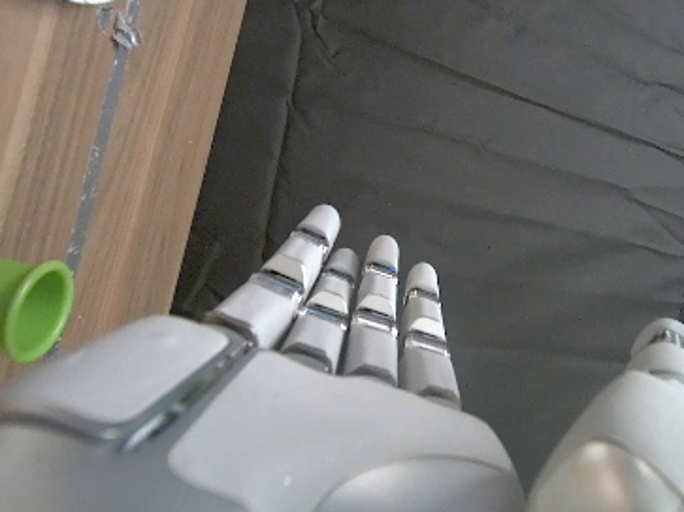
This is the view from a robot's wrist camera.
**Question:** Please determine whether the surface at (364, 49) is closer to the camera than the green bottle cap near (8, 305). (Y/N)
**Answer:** N

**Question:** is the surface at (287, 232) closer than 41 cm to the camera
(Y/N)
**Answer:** N

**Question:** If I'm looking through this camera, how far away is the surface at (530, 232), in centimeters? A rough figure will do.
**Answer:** 64 cm

